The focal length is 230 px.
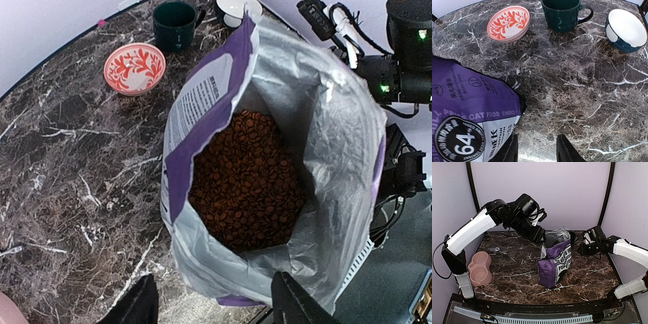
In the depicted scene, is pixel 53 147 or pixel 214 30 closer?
pixel 53 147

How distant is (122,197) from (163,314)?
0.220 m

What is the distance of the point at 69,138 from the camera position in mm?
386

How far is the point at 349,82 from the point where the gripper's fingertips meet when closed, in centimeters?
14.4

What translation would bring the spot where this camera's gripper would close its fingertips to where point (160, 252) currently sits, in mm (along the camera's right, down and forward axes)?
(-86, 98, 275)

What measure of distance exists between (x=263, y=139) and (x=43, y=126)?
0.418 meters

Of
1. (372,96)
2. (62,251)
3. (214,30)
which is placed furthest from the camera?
(214,30)

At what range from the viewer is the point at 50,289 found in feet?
1.032

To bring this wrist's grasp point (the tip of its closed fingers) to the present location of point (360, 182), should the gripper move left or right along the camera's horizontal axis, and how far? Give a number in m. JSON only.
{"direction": "right", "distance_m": 0.091}

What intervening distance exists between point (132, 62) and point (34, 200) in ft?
1.081

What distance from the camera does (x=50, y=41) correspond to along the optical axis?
40.6 centimetres

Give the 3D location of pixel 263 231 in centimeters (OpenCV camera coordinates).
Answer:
(6.0, 7.7, 24.7)

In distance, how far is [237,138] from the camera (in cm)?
26.5

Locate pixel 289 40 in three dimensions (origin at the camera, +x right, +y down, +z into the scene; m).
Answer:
(0.053, -0.082, 0.134)

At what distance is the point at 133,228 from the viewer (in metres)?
0.370

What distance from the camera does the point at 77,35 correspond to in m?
0.453

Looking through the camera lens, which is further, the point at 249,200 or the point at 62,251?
the point at 62,251

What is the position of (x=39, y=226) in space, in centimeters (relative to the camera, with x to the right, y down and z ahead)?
(-31.7, 11.8, 33.9)

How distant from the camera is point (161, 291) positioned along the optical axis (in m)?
0.083

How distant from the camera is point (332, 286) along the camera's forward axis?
0.119m

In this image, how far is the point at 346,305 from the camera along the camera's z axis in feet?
1.259

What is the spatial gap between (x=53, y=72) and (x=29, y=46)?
0.096 metres

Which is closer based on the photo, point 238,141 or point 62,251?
point 238,141

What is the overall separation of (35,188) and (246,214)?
387mm

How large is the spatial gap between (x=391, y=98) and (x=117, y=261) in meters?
0.461

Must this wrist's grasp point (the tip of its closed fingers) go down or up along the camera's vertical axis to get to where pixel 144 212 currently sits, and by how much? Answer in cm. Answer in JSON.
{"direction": "down", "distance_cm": 3.0}

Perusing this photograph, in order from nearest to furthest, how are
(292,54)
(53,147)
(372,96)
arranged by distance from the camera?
(292,54), (372,96), (53,147)
